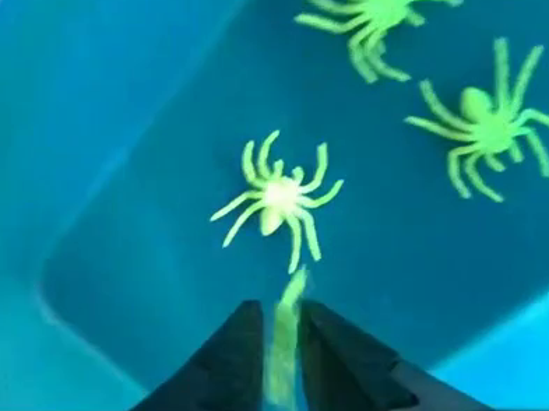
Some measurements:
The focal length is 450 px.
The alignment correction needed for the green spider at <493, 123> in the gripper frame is 4.8 centimeters right and 4.5 centimeters up.
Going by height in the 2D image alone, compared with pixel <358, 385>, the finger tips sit higher.
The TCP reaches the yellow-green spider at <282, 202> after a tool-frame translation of 0.0 centimeters left, 2.3 centimeters up and 2.1 centimeters forward.
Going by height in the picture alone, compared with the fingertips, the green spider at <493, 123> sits higher.
